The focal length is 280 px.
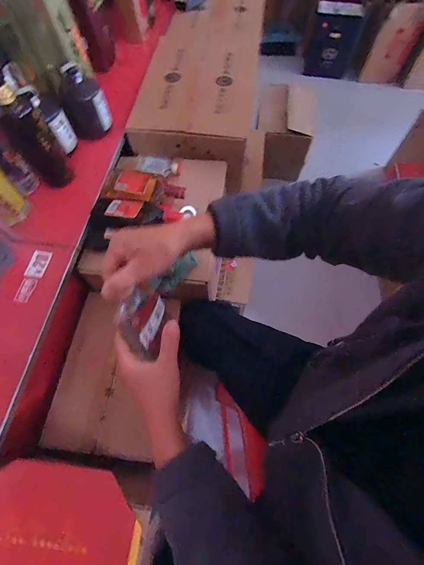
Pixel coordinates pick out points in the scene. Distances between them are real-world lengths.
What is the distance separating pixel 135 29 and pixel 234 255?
1004 mm

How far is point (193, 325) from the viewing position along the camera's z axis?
0.729 m

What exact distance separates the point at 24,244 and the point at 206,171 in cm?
48.1

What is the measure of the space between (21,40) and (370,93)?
4.556 ft

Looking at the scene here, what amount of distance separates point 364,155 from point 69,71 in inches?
53.98

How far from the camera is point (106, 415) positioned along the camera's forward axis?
0.631m

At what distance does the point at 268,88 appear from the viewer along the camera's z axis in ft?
4.252

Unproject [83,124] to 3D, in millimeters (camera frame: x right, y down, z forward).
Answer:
(-338, -414, 728)

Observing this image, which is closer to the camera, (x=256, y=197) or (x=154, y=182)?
(x=256, y=197)

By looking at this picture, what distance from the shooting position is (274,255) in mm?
374

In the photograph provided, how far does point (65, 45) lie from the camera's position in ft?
2.095

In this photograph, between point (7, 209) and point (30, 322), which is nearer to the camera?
point (7, 209)

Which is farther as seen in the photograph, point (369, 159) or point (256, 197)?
point (369, 159)

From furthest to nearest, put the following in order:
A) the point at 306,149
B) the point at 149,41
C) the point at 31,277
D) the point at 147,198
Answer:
the point at 306,149
the point at 149,41
the point at 147,198
the point at 31,277

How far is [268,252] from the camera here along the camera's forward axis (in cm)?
37.1

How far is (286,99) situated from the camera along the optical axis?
4.231 ft

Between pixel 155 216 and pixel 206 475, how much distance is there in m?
0.493

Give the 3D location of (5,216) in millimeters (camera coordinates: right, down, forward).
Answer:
(-434, -140, 583)

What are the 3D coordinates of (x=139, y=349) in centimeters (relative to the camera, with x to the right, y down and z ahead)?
(-8.6, 8.0, 33.1)

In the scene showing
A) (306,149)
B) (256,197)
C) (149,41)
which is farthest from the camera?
(306,149)

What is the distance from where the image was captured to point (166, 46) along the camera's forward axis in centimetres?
79.8

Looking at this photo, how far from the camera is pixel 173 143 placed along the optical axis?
29.99 inches

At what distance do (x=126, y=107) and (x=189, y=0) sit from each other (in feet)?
1.638
